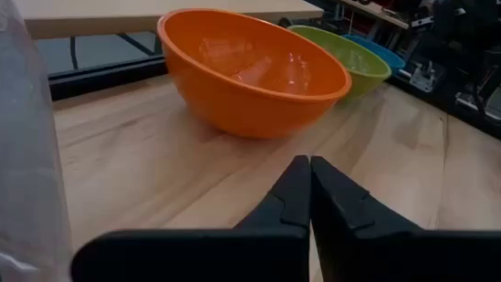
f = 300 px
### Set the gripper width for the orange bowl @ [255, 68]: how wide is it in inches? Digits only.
6.5

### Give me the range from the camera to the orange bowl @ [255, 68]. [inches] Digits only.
16.1

